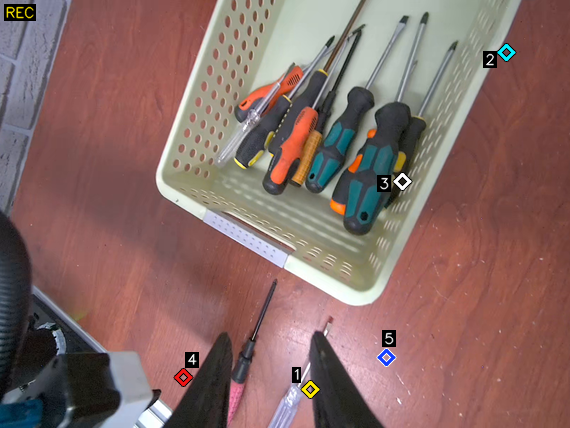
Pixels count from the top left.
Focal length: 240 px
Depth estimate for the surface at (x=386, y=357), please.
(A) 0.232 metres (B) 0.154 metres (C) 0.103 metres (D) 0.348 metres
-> A
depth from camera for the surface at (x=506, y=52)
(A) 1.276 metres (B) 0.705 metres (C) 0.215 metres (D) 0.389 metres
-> C
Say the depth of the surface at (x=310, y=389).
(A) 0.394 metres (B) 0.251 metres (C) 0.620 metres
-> B
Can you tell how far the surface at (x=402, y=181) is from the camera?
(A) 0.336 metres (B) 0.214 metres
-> B
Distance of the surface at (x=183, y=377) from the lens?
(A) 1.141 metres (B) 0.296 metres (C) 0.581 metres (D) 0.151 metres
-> B
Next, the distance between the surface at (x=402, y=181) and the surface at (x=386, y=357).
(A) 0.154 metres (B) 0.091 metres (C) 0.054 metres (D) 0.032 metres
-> A
